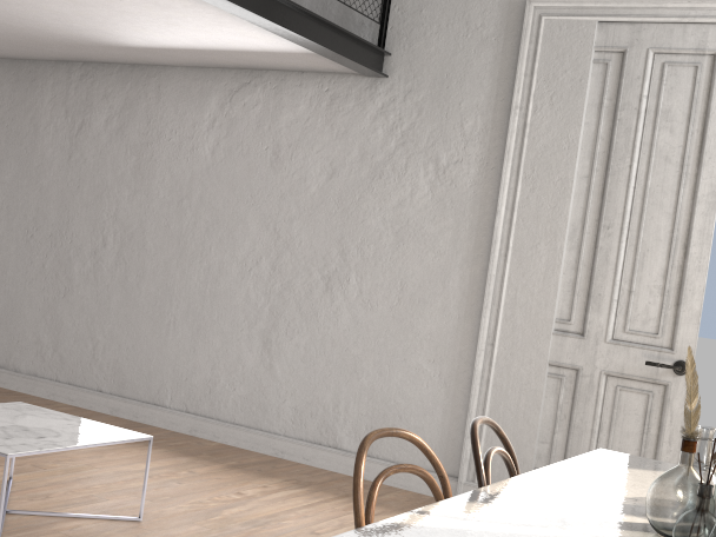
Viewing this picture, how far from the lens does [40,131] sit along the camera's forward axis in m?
7.84

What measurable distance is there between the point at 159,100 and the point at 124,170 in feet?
1.83

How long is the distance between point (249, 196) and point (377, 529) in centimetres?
493

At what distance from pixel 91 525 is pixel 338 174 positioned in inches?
111

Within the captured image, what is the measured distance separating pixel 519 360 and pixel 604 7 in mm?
2022

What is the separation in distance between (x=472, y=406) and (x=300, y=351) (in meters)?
1.23

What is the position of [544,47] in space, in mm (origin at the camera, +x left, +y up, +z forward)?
(-1063, 1256, 5957)

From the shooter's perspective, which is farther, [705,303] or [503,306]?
[705,303]

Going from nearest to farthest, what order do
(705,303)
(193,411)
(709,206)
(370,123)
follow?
(709,206), (370,123), (193,411), (705,303)

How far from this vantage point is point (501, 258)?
6.00 metres

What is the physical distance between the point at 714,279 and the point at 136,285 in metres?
41.4

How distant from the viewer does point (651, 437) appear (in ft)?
18.3

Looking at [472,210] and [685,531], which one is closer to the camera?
[685,531]

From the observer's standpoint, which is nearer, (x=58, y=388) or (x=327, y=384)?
(x=327, y=384)

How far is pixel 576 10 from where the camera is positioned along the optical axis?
19.3ft

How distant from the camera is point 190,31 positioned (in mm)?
5931

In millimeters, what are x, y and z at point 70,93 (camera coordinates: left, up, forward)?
(2107, 1279, 7718)

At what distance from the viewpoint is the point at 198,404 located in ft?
22.9

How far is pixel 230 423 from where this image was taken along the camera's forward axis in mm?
6858

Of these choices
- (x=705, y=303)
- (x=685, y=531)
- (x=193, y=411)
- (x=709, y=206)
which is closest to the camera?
(x=685, y=531)

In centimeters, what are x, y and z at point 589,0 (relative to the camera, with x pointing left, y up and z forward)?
(-128, 149, 581)

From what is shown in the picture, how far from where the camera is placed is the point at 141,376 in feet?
23.8

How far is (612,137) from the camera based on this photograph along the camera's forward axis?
576cm
